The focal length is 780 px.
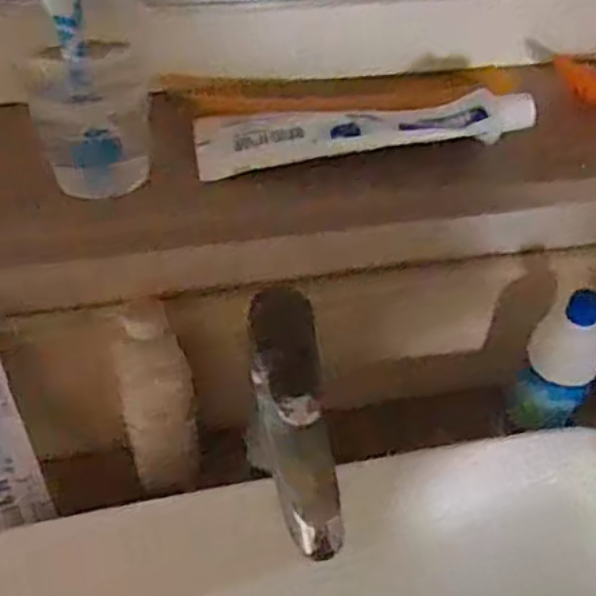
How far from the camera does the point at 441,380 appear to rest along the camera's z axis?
32.55 inches

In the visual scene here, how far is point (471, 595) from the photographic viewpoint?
68.3 centimetres

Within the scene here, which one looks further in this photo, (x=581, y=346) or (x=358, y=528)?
(x=358, y=528)

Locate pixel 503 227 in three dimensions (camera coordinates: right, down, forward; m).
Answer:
(0.185, -0.063, 0.701)

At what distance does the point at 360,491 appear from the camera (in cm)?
74.4

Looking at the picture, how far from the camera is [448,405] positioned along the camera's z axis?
830mm

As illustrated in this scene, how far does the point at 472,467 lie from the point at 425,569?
0.101 meters

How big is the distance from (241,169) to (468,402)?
484 mm

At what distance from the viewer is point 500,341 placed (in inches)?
30.49

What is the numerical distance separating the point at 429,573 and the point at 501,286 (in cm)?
27.0

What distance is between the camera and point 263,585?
0.715 m

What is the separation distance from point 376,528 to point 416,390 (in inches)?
6.60

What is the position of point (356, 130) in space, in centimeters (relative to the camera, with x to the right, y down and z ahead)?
(3.2, -9.1, 42.6)

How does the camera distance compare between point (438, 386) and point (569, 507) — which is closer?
point (569, 507)

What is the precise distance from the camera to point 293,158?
427mm

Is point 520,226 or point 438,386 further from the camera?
point 438,386

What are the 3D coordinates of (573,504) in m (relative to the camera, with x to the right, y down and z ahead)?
(0.236, 0.177, 0.667)

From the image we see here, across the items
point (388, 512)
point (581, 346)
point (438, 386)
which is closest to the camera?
point (581, 346)

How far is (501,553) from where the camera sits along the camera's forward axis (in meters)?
0.684

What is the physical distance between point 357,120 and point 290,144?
0.040m

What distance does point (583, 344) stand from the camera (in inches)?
25.73

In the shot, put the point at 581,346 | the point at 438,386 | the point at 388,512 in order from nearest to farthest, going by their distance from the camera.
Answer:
1. the point at 581,346
2. the point at 388,512
3. the point at 438,386

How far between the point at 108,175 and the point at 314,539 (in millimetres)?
249
